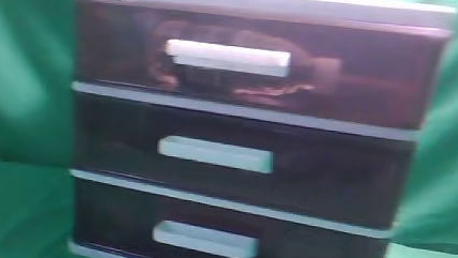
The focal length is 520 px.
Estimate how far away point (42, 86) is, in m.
0.761
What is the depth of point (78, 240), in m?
0.588
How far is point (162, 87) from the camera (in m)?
0.479
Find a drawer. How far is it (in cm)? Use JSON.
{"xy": [351, 64], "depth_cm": 41.8}
